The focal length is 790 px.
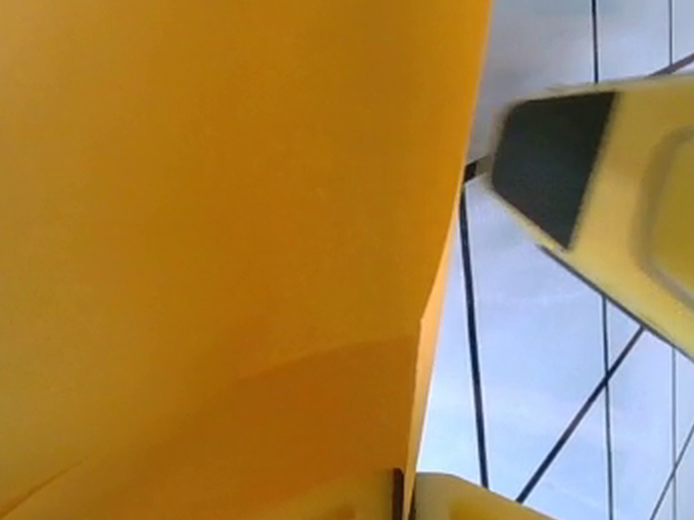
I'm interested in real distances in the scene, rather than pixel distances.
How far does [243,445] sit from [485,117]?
0.107 metres

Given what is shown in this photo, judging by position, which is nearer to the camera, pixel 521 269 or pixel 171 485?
pixel 171 485

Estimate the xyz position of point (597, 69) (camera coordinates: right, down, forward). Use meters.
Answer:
(0.083, -0.063, 0.255)

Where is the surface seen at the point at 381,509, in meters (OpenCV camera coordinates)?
(0.003, 0.025, 0.081)

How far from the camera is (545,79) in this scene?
8.60 inches

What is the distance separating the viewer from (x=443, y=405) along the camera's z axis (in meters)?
0.184

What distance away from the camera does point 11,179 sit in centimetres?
8.8

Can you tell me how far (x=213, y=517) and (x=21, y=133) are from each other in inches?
2.26

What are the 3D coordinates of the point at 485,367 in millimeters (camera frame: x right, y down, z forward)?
(35, 27, 201)

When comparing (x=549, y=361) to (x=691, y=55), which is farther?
(x=691, y=55)

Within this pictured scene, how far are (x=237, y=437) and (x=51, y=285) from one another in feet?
0.118

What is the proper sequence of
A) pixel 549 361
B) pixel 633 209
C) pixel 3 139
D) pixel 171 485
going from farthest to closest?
1. pixel 549 361
2. pixel 633 209
3. pixel 171 485
4. pixel 3 139

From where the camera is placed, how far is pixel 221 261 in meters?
0.113

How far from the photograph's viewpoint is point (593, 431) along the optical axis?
0.916 ft

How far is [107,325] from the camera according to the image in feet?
0.330

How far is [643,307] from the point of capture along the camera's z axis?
14.2cm

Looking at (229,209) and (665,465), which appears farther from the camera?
(665,465)

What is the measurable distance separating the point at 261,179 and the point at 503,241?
10.3 cm

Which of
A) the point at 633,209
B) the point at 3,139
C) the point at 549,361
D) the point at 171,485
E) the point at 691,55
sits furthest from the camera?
the point at 691,55

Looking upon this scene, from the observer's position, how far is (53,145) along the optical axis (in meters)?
0.091

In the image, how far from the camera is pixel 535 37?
0.692ft

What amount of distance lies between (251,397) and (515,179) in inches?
2.22

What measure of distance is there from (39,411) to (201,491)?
2.7 centimetres
